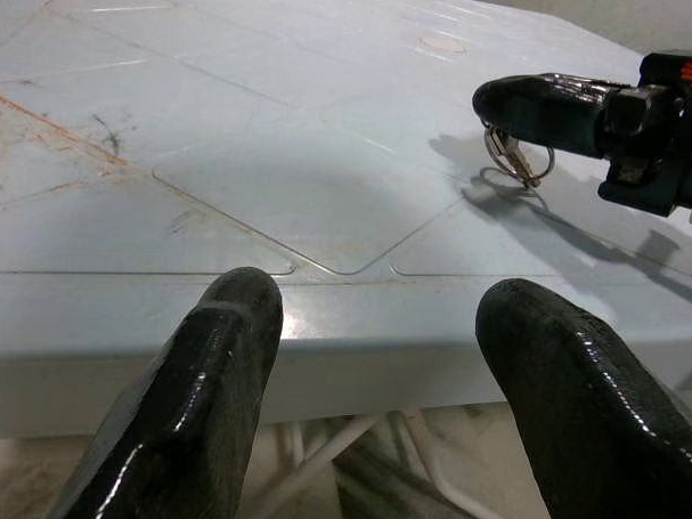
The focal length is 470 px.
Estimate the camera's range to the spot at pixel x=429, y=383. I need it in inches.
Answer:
about 6.8 inches
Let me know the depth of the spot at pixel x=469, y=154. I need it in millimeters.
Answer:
about 265 millimeters
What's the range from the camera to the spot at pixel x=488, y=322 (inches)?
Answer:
about 4.0 inches
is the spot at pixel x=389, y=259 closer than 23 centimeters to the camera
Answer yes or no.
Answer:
yes
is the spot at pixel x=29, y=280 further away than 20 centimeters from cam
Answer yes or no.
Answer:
no
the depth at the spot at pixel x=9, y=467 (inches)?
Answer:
about 31.9 inches
